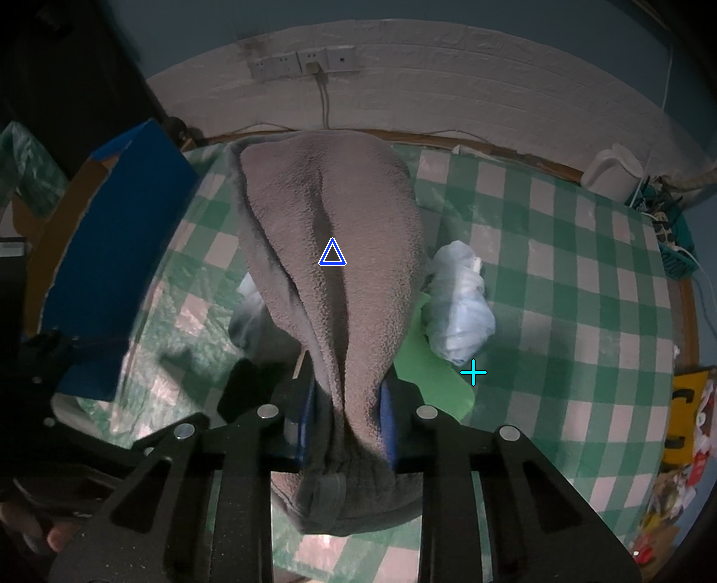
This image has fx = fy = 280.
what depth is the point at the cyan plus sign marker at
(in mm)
190
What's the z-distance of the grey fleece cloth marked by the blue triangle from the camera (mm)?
106
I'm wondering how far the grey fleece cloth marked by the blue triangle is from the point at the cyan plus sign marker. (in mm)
154
